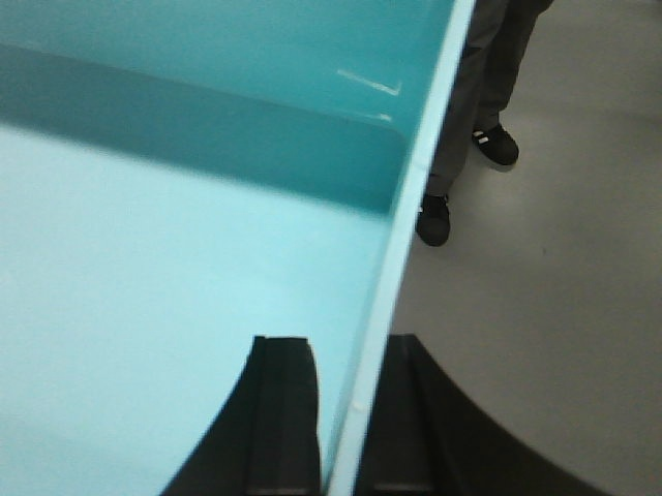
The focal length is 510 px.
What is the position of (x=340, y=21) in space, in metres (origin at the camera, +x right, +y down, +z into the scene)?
(0.005, -0.099, 0.243)

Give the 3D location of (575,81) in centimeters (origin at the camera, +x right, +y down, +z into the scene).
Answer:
(77.9, -47.8, 164.0)

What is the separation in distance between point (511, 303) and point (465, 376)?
22.0cm

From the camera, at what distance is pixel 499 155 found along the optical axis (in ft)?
4.905

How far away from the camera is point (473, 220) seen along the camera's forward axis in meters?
1.385

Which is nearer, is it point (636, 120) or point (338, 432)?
point (338, 432)

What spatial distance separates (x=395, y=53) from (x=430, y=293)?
108.3 cm

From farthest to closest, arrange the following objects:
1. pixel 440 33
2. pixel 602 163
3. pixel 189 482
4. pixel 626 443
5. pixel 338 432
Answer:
pixel 602 163
pixel 626 443
pixel 440 33
pixel 338 432
pixel 189 482

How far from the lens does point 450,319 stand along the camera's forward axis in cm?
123.9

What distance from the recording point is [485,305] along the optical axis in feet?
4.113

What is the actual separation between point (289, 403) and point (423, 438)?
0.023 m

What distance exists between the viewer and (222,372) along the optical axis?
206mm

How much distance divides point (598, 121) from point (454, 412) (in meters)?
1.702

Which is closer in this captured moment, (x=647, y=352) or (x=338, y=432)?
(x=338, y=432)

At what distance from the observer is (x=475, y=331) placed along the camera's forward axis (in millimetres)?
1223

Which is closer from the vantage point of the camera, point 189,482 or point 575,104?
point 189,482

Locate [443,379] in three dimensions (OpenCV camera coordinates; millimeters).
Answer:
(20, 27, 93)

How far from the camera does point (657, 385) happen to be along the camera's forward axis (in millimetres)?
1145

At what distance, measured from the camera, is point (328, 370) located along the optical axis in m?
0.220

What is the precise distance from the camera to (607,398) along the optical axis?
1.159 meters

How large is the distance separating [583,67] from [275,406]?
1.869 metres

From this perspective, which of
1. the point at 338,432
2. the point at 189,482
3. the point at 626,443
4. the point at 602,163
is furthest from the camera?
the point at 602,163

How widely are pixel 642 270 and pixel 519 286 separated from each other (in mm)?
314
